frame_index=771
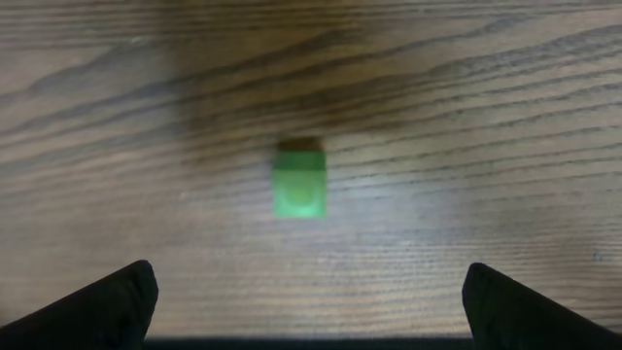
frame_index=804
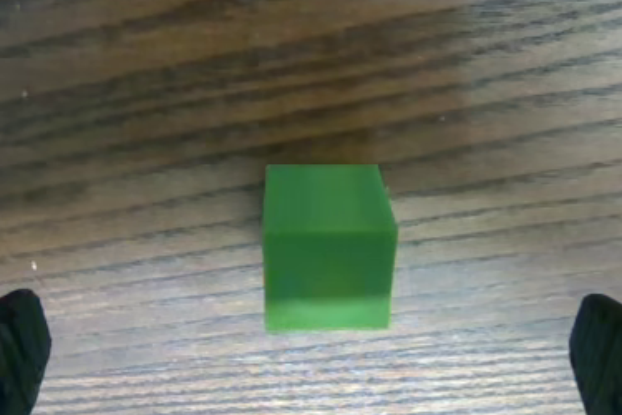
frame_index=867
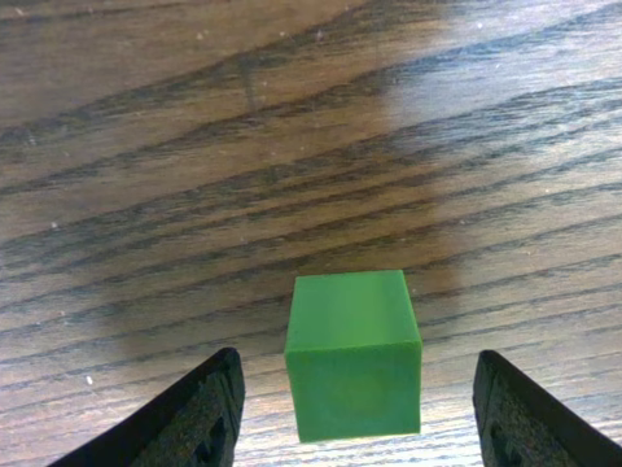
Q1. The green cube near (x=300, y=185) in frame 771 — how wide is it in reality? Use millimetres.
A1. 25 millimetres

